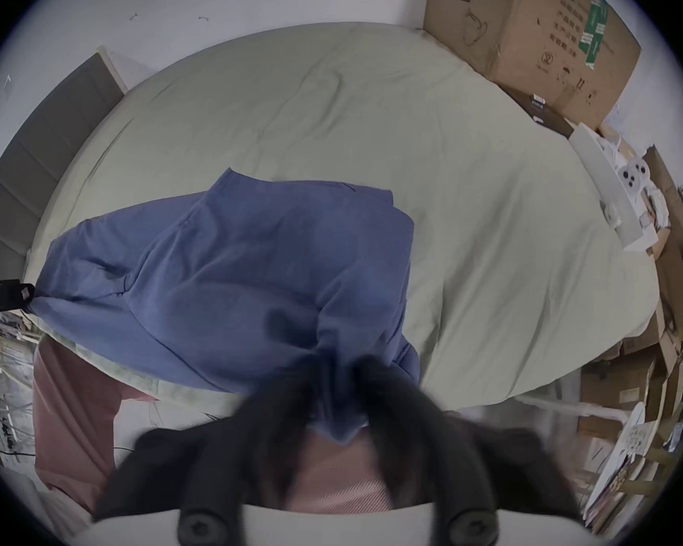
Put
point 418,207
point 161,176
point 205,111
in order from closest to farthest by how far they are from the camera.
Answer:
point 418,207, point 161,176, point 205,111

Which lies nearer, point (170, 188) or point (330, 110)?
point (170, 188)

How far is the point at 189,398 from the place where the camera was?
0.14 m

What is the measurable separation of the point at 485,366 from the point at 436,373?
0.148 ft

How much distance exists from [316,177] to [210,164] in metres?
0.14

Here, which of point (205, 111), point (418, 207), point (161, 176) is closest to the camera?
point (418, 207)

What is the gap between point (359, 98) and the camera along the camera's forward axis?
0.25 m

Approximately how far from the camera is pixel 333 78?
27.9 centimetres

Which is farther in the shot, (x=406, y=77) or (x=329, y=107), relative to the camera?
(x=406, y=77)

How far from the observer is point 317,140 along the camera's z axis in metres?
0.22

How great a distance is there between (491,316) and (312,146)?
0.24m

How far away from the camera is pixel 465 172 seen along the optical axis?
0.21m

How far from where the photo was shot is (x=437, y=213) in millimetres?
191

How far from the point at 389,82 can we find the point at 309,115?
166mm

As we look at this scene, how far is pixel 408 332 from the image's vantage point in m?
0.16

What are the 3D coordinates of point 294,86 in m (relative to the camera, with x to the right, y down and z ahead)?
(-0.073, -0.301, 0.273)

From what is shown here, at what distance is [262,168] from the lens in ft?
0.69

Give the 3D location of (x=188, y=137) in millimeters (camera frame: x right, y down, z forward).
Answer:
(-231, -204, 244)

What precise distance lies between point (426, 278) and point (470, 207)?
0.10 meters

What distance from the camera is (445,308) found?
16.5cm

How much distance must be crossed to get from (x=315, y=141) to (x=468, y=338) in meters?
0.25

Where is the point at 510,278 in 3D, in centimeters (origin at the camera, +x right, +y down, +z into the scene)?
(15.8, 0.6, 17.1)

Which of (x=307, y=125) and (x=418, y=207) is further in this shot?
(x=307, y=125)
